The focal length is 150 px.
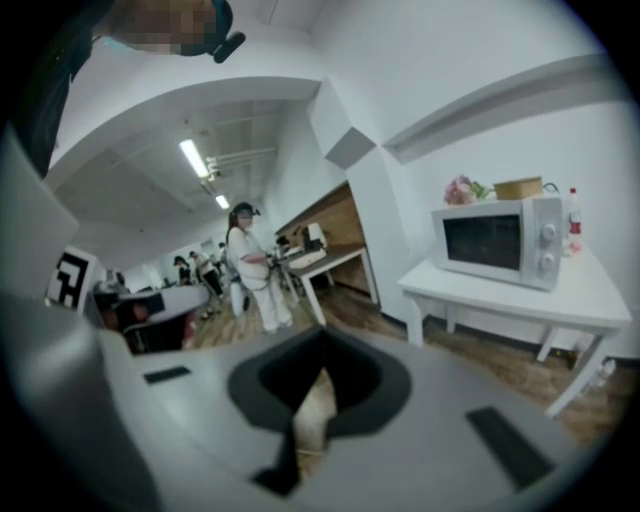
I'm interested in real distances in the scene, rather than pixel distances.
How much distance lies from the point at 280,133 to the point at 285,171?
2.334 ft

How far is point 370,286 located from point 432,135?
1.56 m

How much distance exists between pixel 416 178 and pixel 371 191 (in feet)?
1.09

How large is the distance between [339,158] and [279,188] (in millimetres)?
2651

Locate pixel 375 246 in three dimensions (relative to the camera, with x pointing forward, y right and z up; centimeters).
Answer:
(122.2, 44.4, 4.4)

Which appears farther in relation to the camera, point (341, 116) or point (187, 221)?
point (187, 221)

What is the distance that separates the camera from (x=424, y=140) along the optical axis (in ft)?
2.28

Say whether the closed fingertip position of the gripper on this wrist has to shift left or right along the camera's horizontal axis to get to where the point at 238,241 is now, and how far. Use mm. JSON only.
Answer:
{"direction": "left", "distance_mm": 812}

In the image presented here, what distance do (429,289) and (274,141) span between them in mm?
3514

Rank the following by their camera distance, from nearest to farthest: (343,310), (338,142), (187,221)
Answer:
(338,142)
(343,310)
(187,221)

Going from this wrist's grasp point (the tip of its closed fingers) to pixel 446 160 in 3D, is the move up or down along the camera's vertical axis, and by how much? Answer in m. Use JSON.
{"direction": "up", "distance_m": 0.585}

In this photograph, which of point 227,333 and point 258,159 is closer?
point 227,333

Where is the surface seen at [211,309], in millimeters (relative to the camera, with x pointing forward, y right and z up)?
(3197, -2881, -1497)

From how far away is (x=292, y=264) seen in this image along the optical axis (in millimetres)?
1579

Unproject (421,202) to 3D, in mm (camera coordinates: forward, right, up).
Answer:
(896, 680, 340)

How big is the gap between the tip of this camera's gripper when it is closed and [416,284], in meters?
0.56

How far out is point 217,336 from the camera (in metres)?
1.98

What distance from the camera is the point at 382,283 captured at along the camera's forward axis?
129.5cm

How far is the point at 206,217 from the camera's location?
5.21m

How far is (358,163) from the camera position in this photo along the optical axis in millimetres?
1045

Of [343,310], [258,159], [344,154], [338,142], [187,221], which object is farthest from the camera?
[187,221]

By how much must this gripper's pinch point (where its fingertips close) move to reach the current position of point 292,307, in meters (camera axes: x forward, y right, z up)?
(2.286, -0.505, -0.886)

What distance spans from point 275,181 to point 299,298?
9.231ft

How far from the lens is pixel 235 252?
135.3 cm

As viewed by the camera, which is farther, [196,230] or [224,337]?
[196,230]

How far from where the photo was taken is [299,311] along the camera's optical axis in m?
2.20

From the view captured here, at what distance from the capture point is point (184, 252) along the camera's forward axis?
4974 millimetres
